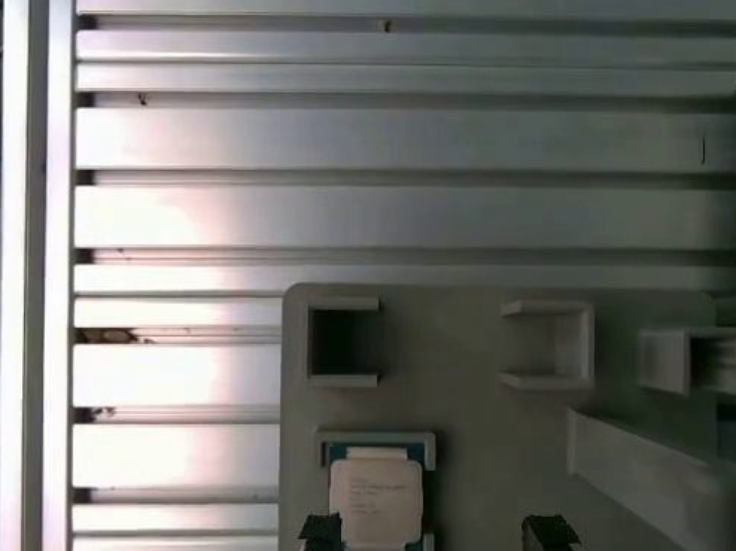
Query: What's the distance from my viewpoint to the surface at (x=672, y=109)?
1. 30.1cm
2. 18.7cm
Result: 1
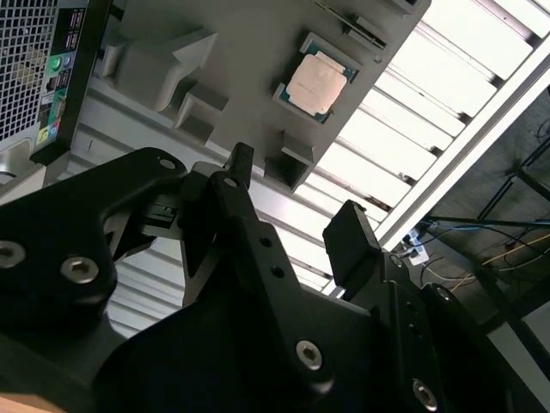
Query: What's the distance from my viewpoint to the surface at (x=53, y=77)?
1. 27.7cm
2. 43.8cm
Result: 1
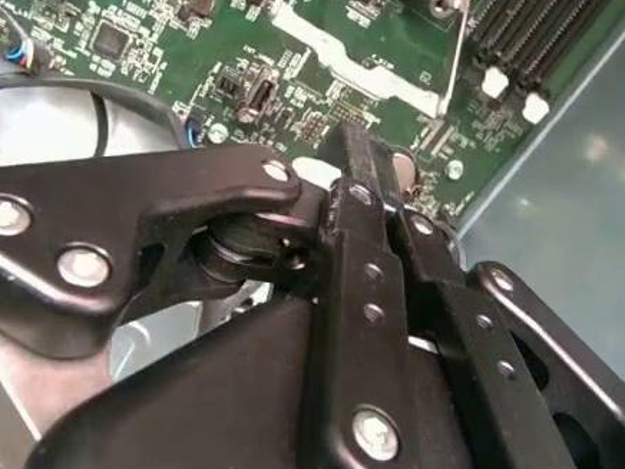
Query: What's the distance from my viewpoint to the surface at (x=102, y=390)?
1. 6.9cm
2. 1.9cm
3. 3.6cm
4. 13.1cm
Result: 1
